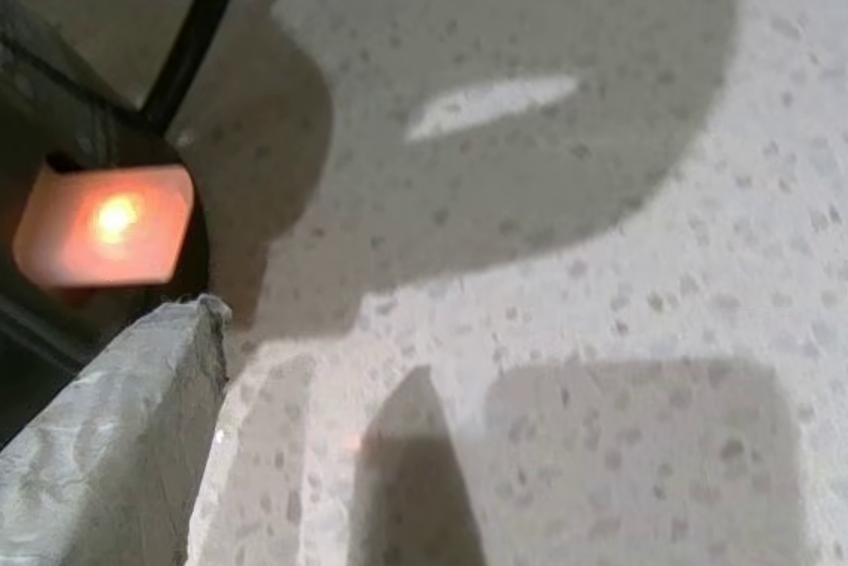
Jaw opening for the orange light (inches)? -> 1.0 in.
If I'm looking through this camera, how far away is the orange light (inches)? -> 5.6 in.
